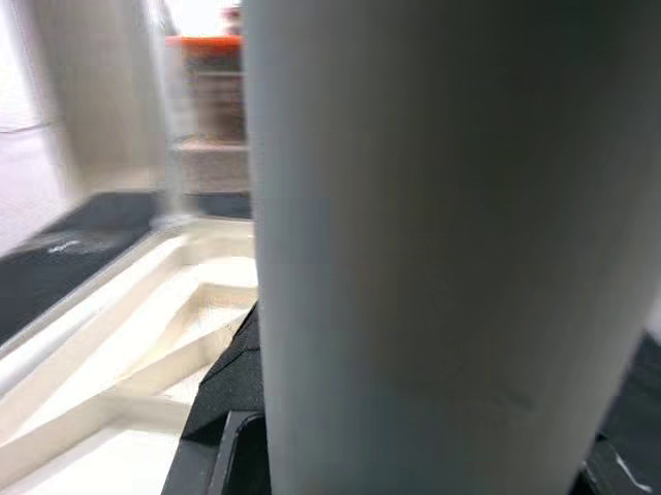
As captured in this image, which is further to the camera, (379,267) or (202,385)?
(202,385)

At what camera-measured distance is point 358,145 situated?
4.3 centimetres

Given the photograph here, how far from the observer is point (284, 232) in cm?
5.1

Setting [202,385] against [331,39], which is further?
[202,385]

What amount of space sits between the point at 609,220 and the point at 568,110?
13mm

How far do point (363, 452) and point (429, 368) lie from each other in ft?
0.056

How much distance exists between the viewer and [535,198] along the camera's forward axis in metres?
0.042

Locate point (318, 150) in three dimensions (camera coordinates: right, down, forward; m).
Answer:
(-0.001, -0.010, 0.044)

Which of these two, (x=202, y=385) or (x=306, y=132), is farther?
(x=202, y=385)

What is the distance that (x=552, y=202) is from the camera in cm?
4.2

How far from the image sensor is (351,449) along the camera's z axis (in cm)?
5.8

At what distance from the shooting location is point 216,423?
0.214 feet

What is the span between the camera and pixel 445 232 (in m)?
0.044

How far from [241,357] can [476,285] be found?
4.5 cm

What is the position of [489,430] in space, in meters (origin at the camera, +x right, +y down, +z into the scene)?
(0.020, 0.024, 0.053)

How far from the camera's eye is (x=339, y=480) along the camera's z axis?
6.0 cm

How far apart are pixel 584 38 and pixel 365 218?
0.026m

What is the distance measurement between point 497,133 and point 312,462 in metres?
0.051

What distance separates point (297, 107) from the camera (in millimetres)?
44

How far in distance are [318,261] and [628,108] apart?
0.113ft

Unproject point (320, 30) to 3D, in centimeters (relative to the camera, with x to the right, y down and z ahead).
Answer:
(-0.1, -2.0, 4.0)
